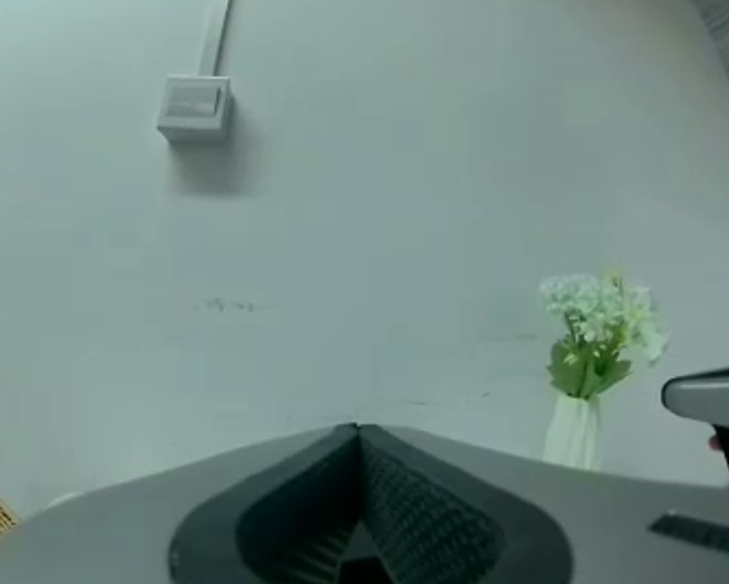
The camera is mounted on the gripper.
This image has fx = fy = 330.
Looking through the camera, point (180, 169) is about 0.40 m away.
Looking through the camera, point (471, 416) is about 0.49 m away.
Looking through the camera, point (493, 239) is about 0.50 m away.
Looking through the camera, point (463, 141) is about 0.49 m away.
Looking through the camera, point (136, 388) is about 0.39 m away.
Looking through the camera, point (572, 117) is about 0.55 m away.
